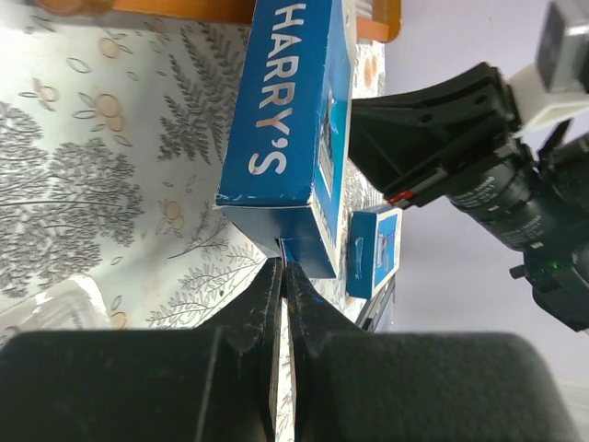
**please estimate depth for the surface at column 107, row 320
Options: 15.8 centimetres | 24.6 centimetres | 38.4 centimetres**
15.8 centimetres

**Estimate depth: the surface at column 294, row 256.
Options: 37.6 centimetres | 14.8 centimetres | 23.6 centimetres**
14.8 centimetres

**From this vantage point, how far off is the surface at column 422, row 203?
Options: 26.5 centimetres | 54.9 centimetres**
26.5 centimetres

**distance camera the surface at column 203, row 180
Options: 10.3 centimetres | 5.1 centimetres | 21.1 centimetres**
21.1 centimetres

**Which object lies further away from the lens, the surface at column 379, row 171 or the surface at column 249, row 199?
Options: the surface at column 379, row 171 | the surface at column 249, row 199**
the surface at column 379, row 171

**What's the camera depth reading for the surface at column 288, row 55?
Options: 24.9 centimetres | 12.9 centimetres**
12.9 centimetres

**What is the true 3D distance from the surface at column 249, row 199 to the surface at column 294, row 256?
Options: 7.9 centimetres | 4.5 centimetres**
4.5 centimetres

